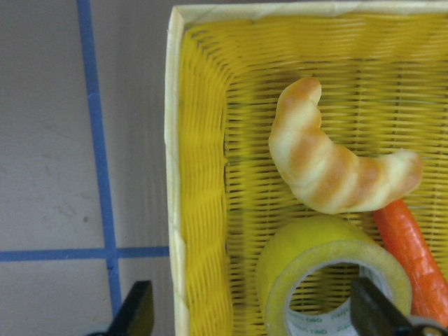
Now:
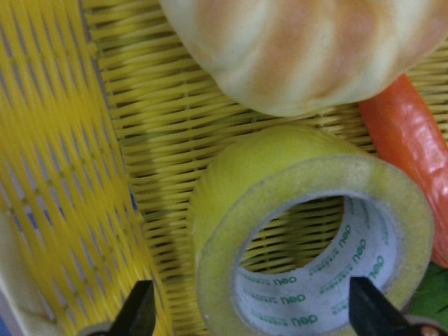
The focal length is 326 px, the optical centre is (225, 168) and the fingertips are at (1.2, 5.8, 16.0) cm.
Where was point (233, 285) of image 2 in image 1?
[286, 308]
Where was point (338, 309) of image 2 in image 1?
out of view
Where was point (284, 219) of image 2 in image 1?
[317, 276]
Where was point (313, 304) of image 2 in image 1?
out of view
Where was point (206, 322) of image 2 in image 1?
[266, 329]
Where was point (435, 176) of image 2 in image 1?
[417, 262]
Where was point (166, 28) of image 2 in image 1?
[266, 155]
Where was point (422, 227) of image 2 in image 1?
[404, 292]
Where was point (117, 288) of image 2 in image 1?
[212, 302]
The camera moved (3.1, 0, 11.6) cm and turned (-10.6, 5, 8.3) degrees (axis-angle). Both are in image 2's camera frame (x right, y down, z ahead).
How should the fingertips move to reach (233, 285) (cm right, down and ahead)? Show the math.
In image 1: (286, 308)
Lens distortion: small
With the camera's turn undone = (286, 308) rotated by (10.6, -5, -8.3) degrees = (268, 233)
Disparity in y = 233 - 285 = -52 px
Pixels from centre = 233 - 168 = 65 px
Depth = (focal length * move down - pixels from centre * move ahead) / disparity = (326 * 0 - 65 * 11.6) / (-52) = (0 - 754) / (-52) = -754 / (-52) = 14.5 cm
Right of the camera = (x - centre x) * depth / focal length = (233 - 225) * 14.5 / 326 = 0.4 cm
Down from the camera = (y - centre y) * depth / focal length = (285 - 168) * 14.5 / 326 = 5.2 cm
From the fingertips = (right, down, depth) - fingertips = (0.4, 5.2, 14.5) - (1.2, 5.8, 16.0) = (-0.8, -0.6, -1.5) cm
Would the fingertips close on that exact spot? yes
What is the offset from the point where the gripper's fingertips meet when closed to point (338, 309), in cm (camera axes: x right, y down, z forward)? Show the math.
In image 1: out of view, so can't triangulate
Estimated depth ~ 17.1 cm
Right of the camera = (x - centre x) * depth / focal length = (338 - 225) * 17.1 / 326 = 5.9 cm
Down from the camera = (y - centre y) * depth / focal length = (309 - 168) * 17.1 / 326 = 7.4 cm
From the fingertips = (right, down, depth) - fingertips = (5.9, 7.4, 17.1) - (1.2, 5.8, 16.0) = (4.7, 1.6, 1.1) cm
Would the fingertips close on that exact spot? no
